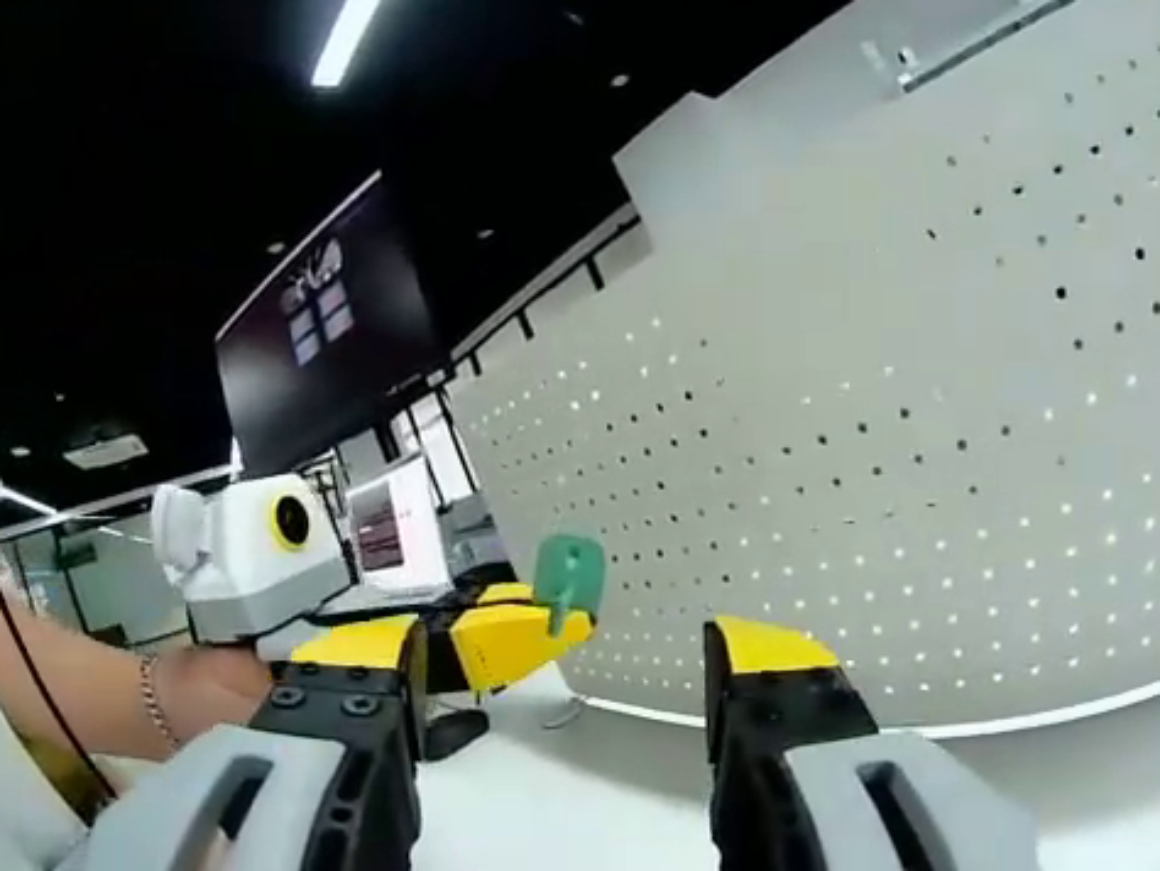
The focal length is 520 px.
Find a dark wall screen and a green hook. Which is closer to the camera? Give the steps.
Dark wall screen: pixel (331, 331), depth ≈ 78.6 cm
Green hook: pixel (571, 571), depth ≈ 17.5 cm
Comparison: 17.5 < 78.6
Closer: green hook
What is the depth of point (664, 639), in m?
0.386
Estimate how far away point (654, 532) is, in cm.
37.1
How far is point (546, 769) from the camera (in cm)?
38.5
